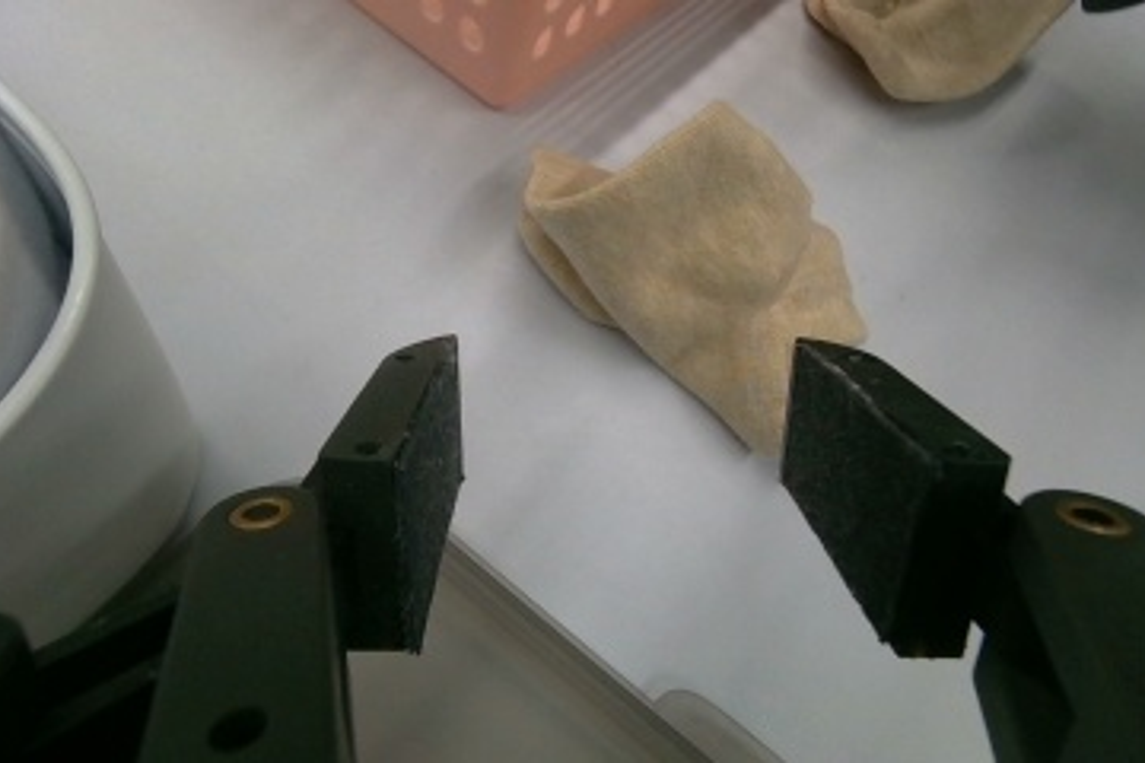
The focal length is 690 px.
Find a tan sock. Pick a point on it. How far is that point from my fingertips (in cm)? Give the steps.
Where the fingertips would meet: at (618, 393), depth: about 11.2 cm
Tan sock: at (682, 246), depth: about 16.3 cm
Forward = object depth - fingertip depth = 16.3 - 11.2 = 5.1 cm
Right of the fingertips: about 2.0 cm
Down from the fingertips: about -3.4 cm
Total distance = sqrt(forward^2 + right^2 + down^2) = sqrt(5.1^2 + 2.0^2 + (-3.4)^2) = 6.4 cm
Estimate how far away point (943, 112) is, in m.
0.254
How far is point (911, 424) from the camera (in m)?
0.078
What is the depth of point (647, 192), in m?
0.154
